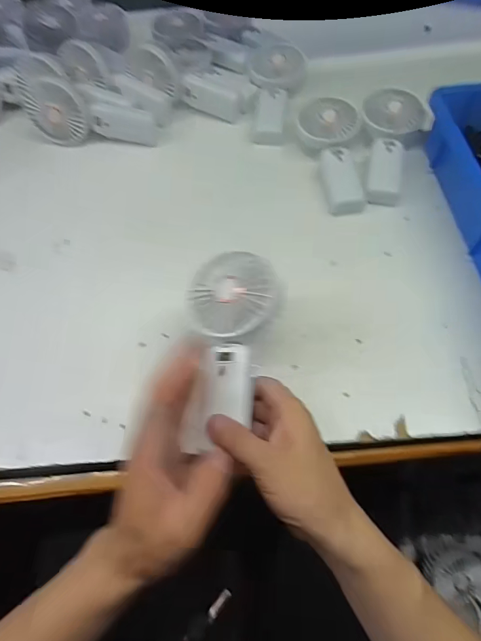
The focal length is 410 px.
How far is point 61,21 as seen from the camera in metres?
0.695

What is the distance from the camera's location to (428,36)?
759 mm

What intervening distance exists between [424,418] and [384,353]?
0.076 metres

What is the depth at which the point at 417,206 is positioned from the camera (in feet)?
1.709

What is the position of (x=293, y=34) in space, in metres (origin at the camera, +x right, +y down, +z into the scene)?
(0.100, -0.541, 0.770)

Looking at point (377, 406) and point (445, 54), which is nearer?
point (377, 406)

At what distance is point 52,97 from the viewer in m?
0.584

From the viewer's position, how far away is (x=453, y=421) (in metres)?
0.401

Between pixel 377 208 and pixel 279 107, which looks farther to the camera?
pixel 279 107

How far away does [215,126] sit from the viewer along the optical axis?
0.639 meters

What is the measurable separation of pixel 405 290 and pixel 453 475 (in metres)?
0.485

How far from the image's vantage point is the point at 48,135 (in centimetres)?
63.6

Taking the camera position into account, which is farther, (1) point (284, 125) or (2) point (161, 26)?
(2) point (161, 26)

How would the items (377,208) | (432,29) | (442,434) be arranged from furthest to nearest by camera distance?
(432,29), (377,208), (442,434)

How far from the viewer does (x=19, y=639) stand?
0.278 m

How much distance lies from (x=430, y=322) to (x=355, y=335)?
8.4cm

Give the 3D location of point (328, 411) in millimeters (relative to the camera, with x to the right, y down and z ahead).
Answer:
(90, 93, 416)

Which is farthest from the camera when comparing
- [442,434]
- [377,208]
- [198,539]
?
[377,208]

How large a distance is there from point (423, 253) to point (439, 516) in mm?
502

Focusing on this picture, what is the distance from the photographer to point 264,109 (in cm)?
62.8

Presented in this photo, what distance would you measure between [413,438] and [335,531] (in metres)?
0.158

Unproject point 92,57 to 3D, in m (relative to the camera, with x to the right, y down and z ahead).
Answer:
(-0.226, -0.402, 0.622)

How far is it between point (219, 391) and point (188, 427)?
1.57 inches
